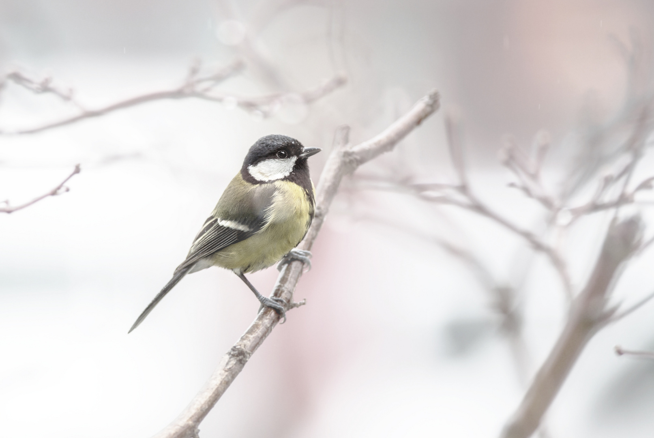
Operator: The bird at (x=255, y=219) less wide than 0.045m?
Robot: Nope.
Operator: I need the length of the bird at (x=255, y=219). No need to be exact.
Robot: 0.13m.
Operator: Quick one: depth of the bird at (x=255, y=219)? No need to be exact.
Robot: 0.40m.
